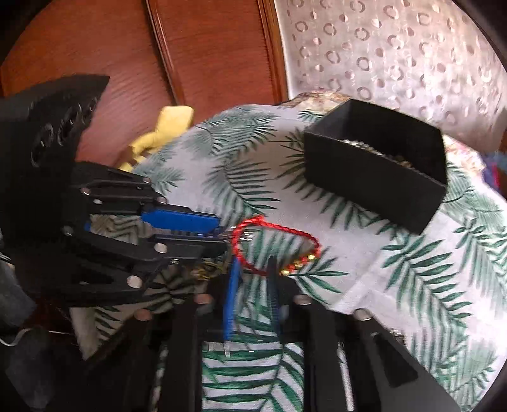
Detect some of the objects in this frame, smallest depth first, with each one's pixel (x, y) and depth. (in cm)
- black box: [410, 198]; 10.9 cm
- silver jewelry: [399, 159]; 17.2 cm

